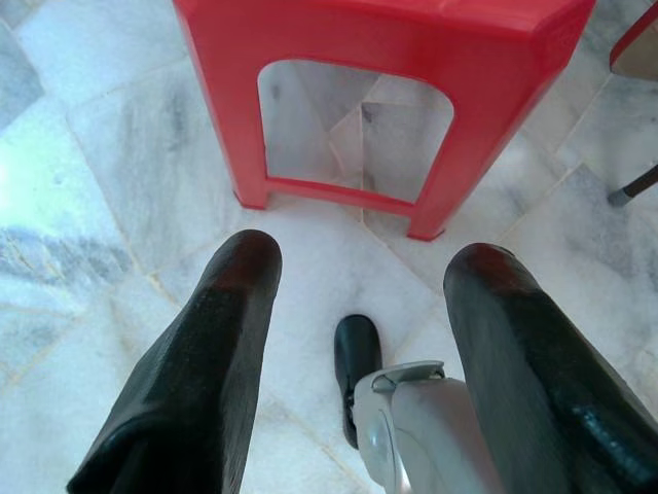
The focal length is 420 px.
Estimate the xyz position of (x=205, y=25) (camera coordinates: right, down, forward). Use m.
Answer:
(-0.083, -0.146, 0.274)

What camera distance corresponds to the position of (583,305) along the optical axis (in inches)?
26.14

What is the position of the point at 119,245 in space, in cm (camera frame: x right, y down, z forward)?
(-33.6, -0.2, 66.3)

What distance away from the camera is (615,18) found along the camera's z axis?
73.0cm

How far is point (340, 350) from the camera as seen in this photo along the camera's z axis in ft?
2.04

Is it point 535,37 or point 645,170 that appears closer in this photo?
point 535,37

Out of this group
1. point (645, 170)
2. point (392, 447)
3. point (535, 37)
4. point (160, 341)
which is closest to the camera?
point (160, 341)

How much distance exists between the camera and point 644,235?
0.68 m

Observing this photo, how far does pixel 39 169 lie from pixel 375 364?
24.75 inches

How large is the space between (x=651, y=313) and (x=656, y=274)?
2.55 inches

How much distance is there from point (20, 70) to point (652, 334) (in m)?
1.14

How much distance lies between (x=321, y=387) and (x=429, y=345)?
179 mm

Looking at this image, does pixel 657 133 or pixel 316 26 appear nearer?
pixel 316 26

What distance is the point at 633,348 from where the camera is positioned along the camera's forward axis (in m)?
0.66

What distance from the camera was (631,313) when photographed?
2.174 feet

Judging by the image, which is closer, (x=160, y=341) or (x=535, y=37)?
(x=160, y=341)

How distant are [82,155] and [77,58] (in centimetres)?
18.1

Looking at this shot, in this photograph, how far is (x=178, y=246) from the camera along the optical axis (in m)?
0.66

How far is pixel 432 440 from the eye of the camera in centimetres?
22.9

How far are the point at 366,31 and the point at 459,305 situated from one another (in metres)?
0.21

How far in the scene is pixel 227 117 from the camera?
395 millimetres

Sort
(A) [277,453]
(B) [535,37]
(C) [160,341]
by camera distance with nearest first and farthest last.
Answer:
(C) [160,341], (B) [535,37], (A) [277,453]

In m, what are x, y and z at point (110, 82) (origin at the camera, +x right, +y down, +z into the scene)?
(-0.376, -0.280, 0.709)
